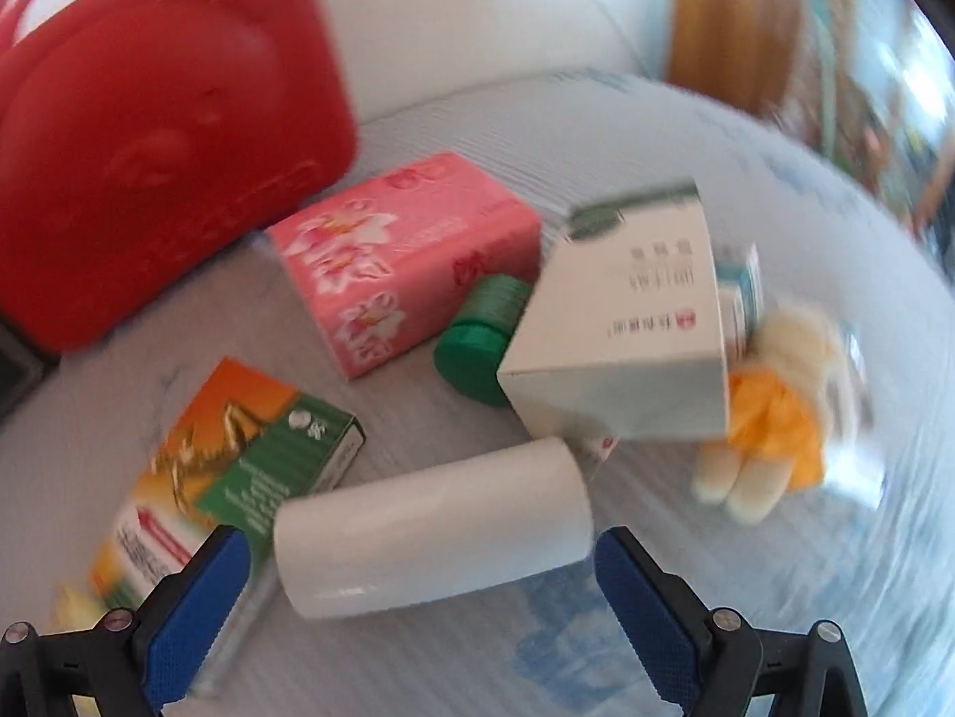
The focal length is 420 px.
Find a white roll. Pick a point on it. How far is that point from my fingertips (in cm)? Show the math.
Where the fingertips would meet: pixel (423, 515), depth ≈ 13.1 cm
White roll: pixel (509, 514), depth ≈ 12.3 cm
Ahead = object depth - fingertip depth = 12.3 - 13.1 = -0.8 cm
Right of the fingertips ≈ 2.6 cm
Down from the fingertips ≈ -0.2 cm
Total distance = sqrt(ahead^2 + right^2 + down^2) = sqrt((-0.8)^2 + 2.6^2 + (-0.2)^2) = 2.7 cm
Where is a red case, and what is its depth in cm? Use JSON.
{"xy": [175, 109], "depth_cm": 15.8}
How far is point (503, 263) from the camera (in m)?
0.186
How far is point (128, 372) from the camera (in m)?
0.238
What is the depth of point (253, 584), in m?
0.147
